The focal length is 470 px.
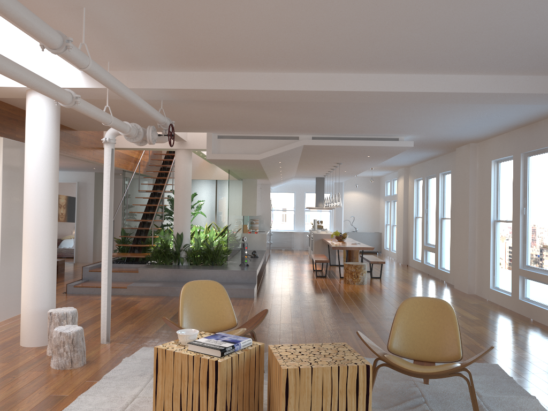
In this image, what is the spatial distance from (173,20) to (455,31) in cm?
210

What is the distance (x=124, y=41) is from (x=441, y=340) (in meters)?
3.49

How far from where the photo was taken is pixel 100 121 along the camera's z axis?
427cm

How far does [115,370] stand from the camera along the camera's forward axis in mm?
4147

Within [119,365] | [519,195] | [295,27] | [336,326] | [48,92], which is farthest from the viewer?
[519,195]

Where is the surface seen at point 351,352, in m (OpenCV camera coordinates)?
(0.50, 0.95, 3.08)

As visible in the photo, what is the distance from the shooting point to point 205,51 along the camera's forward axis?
4120mm

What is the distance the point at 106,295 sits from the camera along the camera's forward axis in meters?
4.97

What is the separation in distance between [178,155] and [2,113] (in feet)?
11.7

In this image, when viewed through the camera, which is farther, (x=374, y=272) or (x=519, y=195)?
(x=374, y=272)

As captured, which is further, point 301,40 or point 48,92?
point 301,40

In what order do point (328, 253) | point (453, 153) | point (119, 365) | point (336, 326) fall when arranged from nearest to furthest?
1. point (119, 365)
2. point (336, 326)
3. point (453, 153)
4. point (328, 253)

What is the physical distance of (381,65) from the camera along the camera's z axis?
14.5 feet

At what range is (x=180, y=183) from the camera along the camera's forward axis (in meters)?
9.02

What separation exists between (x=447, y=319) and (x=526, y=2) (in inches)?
91.7

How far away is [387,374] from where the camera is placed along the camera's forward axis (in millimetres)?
4168

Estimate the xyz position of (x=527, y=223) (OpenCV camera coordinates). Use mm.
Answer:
(3656, 258, 6833)

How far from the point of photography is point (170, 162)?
39.7 ft

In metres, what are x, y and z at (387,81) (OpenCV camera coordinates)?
(1.12, -1.23, 4.69)

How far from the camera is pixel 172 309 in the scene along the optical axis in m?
6.74

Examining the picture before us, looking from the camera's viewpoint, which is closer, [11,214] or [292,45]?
[292,45]

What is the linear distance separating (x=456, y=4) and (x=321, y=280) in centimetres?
740

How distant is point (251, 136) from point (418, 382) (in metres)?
5.10
